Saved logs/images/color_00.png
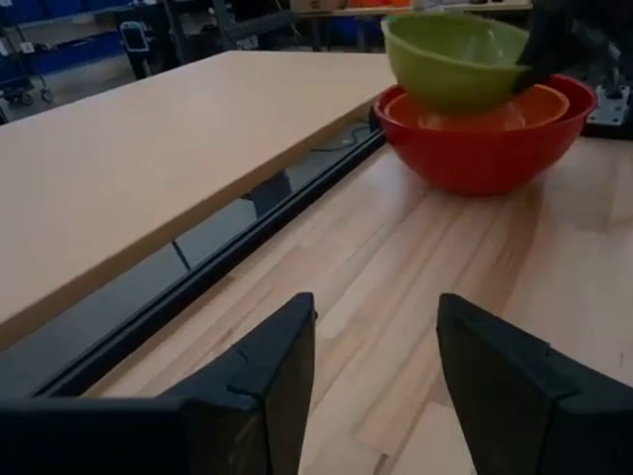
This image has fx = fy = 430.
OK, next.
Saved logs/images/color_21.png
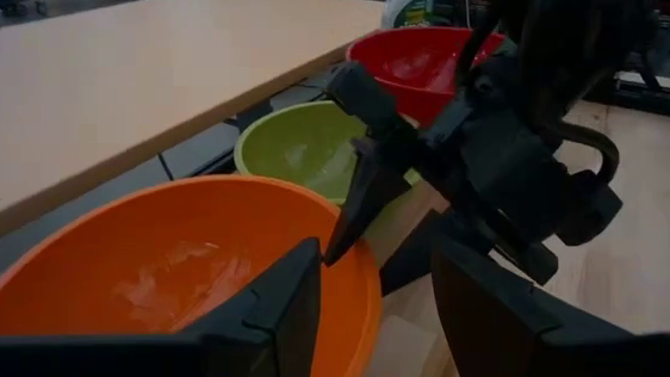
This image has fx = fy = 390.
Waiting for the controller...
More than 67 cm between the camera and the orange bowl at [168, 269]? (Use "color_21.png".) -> nope
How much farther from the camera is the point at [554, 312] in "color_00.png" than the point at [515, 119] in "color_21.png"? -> 15.4 cm
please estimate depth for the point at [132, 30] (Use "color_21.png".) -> about 90.2 cm
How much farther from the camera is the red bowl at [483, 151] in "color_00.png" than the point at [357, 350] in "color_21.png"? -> 24.9 cm
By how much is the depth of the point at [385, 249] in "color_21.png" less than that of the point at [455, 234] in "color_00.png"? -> 10.0 cm
